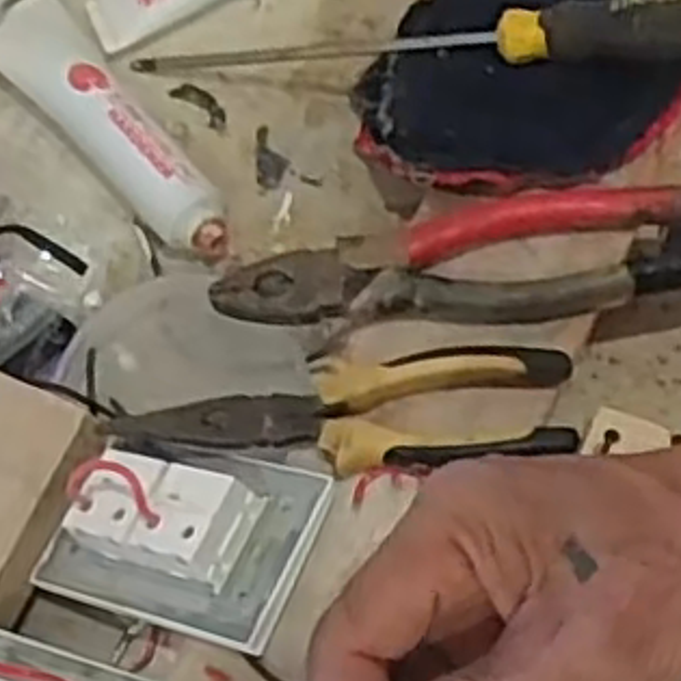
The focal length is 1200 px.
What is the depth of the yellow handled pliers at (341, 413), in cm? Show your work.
Edges: (105, 422), (571, 372)
Actual size across the line of sight ≈ 19.2 cm
Apparent size = √((571 − 105)² + (422 − 372)²) = 469 px
Depth = focal length × actual size ÷ apparent size = 1200 × 19.2 ÷ 469 = 49.1 cm
